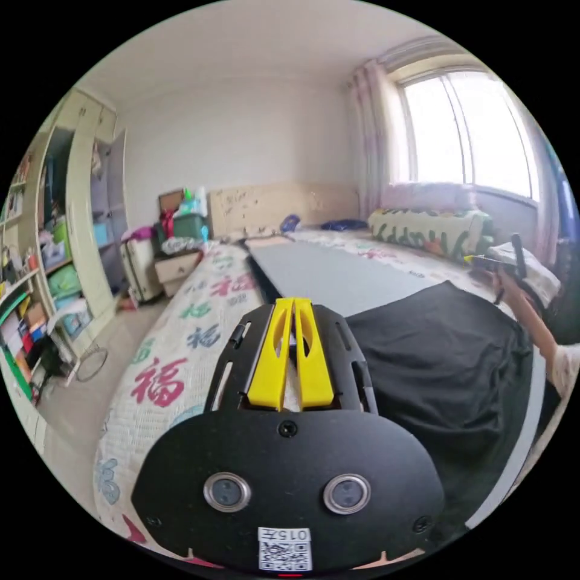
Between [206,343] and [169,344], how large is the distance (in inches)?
4.84

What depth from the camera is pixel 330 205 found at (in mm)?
2540

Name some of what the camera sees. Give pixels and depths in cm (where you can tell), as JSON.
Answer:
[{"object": "black t-shirt", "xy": [441, 356]}, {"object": "grey board", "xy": [338, 275], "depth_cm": 69.0}]

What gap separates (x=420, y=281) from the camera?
22.75 inches

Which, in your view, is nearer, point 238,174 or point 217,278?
point 217,278

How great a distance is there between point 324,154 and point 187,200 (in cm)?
223.3

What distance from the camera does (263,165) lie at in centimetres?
207.6

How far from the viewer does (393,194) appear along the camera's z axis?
1423 millimetres

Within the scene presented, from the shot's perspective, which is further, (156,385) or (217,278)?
(217,278)

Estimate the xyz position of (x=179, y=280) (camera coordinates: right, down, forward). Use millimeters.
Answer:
(-1312, -167, 1683)

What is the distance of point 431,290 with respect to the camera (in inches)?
18.92

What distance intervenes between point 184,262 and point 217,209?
0.966 m

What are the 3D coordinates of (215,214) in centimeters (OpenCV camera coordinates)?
(-110.3, -113.1, 208.7)

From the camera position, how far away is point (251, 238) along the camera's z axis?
1.855 m

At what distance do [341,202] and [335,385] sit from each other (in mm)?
3080

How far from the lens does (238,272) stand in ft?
2.981

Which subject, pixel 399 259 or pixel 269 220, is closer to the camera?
pixel 399 259

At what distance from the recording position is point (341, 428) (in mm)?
44
